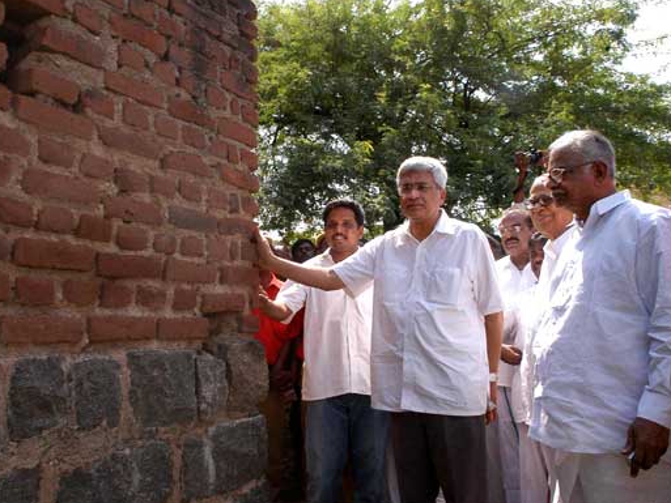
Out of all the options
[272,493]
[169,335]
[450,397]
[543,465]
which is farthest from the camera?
[272,493]

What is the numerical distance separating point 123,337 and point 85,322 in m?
0.17

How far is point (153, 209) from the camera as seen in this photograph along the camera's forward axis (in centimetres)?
246

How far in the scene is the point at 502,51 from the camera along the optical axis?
13.8 meters

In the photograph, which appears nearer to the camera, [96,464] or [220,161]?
[96,464]

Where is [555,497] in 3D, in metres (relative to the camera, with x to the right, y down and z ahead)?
(0.87, 0.97, 2.67)

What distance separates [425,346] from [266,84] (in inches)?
423

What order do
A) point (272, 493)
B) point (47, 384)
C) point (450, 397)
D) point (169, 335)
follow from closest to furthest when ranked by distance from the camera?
point (47, 384), point (169, 335), point (450, 397), point (272, 493)

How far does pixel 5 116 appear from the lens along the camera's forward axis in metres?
1.98

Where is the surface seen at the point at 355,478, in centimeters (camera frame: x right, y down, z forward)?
(11, 132, 387)

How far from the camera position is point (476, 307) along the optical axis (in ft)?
10.9

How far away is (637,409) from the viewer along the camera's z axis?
2.27 meters

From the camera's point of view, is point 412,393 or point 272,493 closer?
point 412,393

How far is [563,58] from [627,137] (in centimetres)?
217

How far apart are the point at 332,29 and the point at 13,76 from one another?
40.2 feet

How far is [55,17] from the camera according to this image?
7.02ft

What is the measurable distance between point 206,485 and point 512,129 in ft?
36.9

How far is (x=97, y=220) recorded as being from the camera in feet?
7.36

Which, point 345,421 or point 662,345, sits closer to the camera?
point 662,345

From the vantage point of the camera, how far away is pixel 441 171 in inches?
134

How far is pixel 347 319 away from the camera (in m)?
3.93

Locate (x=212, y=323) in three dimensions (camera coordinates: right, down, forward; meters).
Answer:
(-0.51, 0.30, 2.77)

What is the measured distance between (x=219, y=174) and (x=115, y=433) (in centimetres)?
111
